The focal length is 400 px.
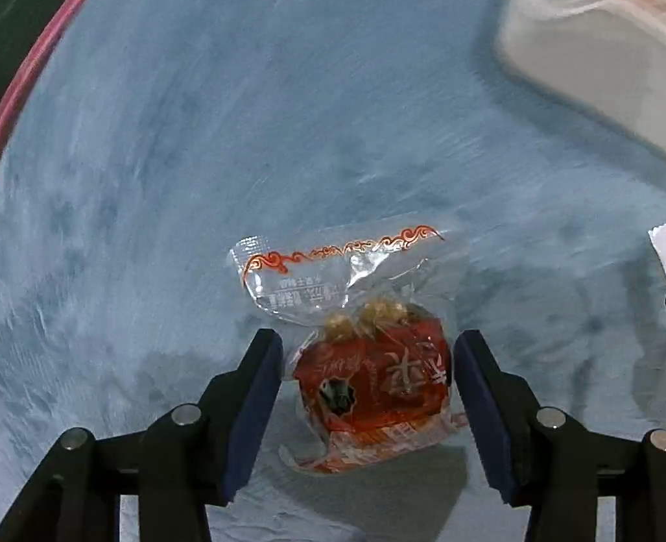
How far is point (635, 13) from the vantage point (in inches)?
3.59

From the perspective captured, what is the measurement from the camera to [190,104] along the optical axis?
17.2 cm

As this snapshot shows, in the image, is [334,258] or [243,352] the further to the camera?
[243,352]

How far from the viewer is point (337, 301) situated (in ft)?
0.366

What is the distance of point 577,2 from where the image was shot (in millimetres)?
103

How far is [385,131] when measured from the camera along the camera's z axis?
170 millimetres

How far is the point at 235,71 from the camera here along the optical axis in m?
0.174

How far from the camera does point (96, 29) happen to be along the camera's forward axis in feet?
0.585

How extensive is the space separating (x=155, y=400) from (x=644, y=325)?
9.46 inches

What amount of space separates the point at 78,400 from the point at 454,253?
18.0cm

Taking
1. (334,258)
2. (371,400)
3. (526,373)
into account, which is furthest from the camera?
(526,373)

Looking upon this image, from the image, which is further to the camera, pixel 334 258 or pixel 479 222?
pixel 479 222

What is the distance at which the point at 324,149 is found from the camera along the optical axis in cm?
16.9

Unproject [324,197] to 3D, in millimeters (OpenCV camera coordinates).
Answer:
(-4, -31, 167)

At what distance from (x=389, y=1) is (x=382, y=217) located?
0.124 m

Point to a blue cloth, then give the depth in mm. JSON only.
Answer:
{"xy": [268, 58], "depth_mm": 175}

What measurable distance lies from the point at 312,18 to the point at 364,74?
0.046 metres

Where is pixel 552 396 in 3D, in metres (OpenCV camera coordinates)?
(0.098, 0.059, 0.157)
